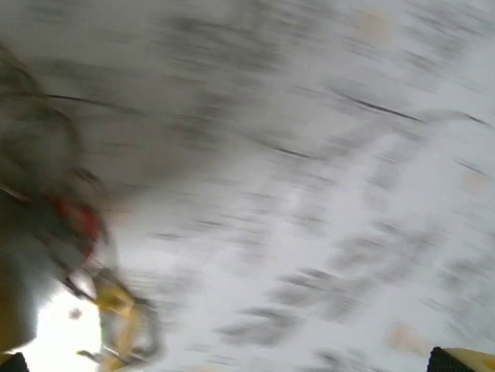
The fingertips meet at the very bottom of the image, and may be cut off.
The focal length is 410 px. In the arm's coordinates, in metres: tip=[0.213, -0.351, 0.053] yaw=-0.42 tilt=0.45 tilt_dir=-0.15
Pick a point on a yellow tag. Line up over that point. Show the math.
Yellow tag: pixel (117, 303)
Where the gripper would land: (172, 293)
Error right in the picture ≈ -0.018 m
Error up in the picture ≈ 0.001 m
Picture right, in the arm's axes = (cos(yaw), sin(yaw)) = (cos(-0.42), sin(-0.42)) = (0.913, -0.408)
Picture up, in the arm's axes = (-sin(yaw), cos(yaw)) = (0.408, 0.913)
Move = error right * picture right + error up * picture up = -0.018 * (0.913, -0.408) + 0.001 * (0.408, 0.913) = (-0.016, 0.008) m
Target = tip + move = (0.213, -0.351) + (-0.016, 0.008) = (0.197, -0.343) m
Distance to move = sqrt((-0.016)^2 + 0.008^2) = 0.018 m
Lined up before moving (within 0.02 m)? 0.018 < 0.02, so yes
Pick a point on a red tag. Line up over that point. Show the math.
Red tag: pixel (80, 221)
Where the gripper would land: (172, 293)
Error right in the picture ≈ -0.025 m
Error up in the picture ≈ 0.028 m
Picture right, in the arm's axes = (cos(yaw), sin(yaw)) = (cos(-0.42), sin(-0.42)) = (0.913, -0.408)
Picture up, in the arm's axes = (-sin(yaw), cos(yaw)) = (0.408, 0.913)
Move = error right * picture right + error up * picture up = -0.025 * (0.913, -0.408) + 0.028 * (0.408, 0.913) = (-0.011, 0.036) m
Target = tip + move = (0.213, -0.351) + (-0.011, 0.036) = (0.202, -0.315) m
Distance to move = sqrt((-0.011)^2 + 0.036^2) = 0.038 m
Lined up before moving (within 0.02 m)? 0.038 >= 0.02, so no
